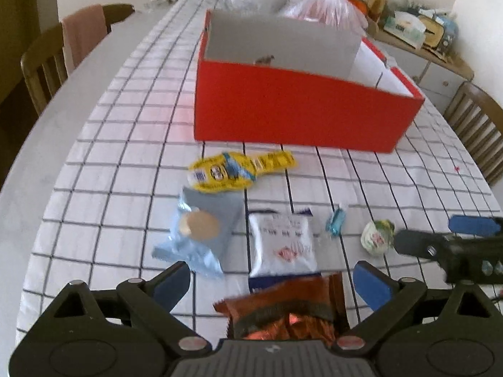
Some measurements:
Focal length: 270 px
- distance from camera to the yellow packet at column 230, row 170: 272 millimeters
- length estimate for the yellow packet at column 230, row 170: 116 millimeters
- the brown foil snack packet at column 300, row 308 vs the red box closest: the brown foil snack packet
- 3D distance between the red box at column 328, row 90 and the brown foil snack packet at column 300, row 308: 208 millimeters
